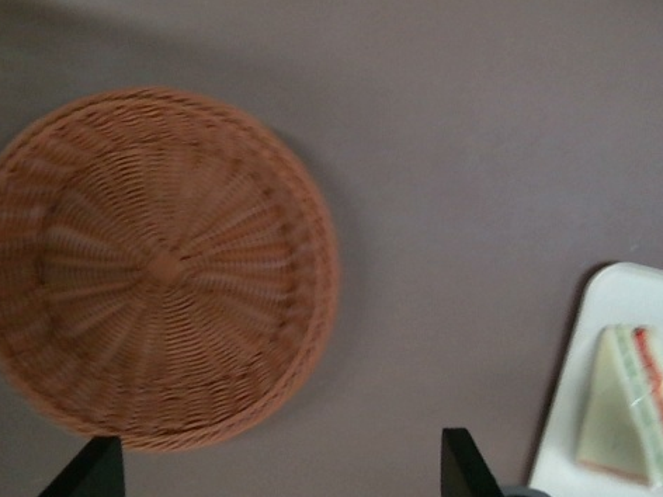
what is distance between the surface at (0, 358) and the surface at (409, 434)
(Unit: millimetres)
356 mm

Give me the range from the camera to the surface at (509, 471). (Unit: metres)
0.52 m

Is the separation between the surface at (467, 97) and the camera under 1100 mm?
yes

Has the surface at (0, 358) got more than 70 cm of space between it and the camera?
no

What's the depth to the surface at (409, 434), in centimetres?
52 cm

